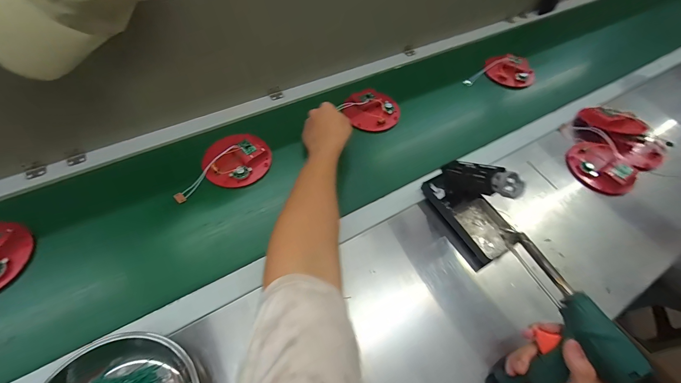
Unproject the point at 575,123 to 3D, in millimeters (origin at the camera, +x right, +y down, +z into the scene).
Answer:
(544, -158, 663)

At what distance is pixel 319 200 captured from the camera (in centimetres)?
33.3

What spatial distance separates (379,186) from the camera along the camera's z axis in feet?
3.913

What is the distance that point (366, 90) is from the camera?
0.650 metres

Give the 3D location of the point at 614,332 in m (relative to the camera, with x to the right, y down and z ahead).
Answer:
(0.287, 0.148, 0.301)

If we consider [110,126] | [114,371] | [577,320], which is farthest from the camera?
[110,126]

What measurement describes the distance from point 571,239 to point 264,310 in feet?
1.713

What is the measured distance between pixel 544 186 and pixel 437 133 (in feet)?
1.685

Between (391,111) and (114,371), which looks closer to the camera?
(114,371)

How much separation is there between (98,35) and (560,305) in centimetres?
68.9

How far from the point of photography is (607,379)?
306mm

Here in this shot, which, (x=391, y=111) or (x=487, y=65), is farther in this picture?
(x=487, y=65)

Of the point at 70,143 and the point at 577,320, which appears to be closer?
the point at 577,320

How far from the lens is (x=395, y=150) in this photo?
1.141 meters

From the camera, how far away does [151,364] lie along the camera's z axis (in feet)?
1.190

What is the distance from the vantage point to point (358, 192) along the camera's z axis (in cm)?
123.2

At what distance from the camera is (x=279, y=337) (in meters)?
0.205

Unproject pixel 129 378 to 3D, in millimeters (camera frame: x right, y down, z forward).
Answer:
(-258, 229, 351)

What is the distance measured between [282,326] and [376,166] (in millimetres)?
1024

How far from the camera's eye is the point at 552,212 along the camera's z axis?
1.686ft

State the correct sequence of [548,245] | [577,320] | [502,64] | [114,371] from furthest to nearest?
[502,64]
[548,245]
[114,371]
[577,320]

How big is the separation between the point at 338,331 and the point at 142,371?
306mm

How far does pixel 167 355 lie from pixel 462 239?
44.9cm
